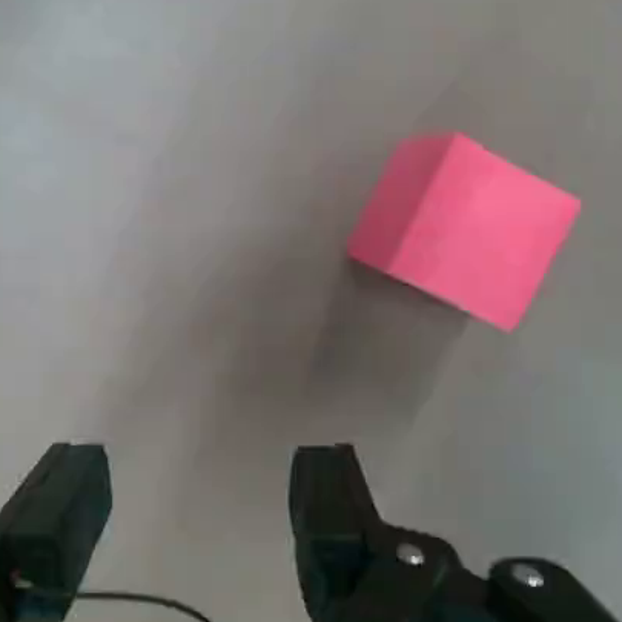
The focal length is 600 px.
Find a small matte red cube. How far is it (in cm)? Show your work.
Position in the image: (463, 226)
Opposite edges: (430, 292), (498, 156)
Span in the image = √((498 − 430)² + (292 − 156)²) = 152 px
Actual span ≈ 5.7 cm
Depth = focal length × actual span ÷ span in the image = 600 × 5.7 ÷ 152 = 22.5 cm
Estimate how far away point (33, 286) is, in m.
0.27
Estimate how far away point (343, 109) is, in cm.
27.2
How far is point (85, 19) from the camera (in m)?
0.25
